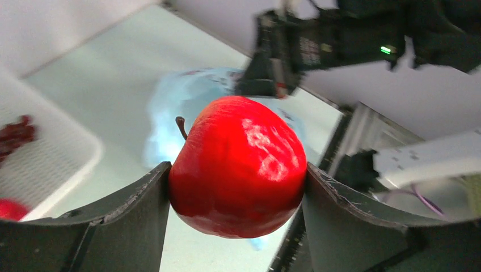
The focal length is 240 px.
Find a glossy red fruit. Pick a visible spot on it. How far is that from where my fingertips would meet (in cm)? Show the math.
Where the fingertips would meet: at (239, 167), depth: about 14.9 cm
Glossy red fruit: at (237, 174), depth: about 10.8 cm
Forward = object depth - fingertip depth = 10.8 - 14.9 = -4.1 cm
Right of the fingertips: about 0.0 cm
Down from the fingertips: about -0.2 cm
Straight-line distance = sqrt(forward^2 + right^2 + down^2) = sqrt((-4.1)^2 + 0.0^2 + (-0.2)^2) = 4.1 cm
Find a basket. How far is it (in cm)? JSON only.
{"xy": [49, 165], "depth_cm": 48.5}
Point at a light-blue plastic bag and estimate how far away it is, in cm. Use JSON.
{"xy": [188, 89], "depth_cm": 32.9}
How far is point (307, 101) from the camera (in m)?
0.716
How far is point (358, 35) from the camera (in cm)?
23.8
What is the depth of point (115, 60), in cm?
65.1
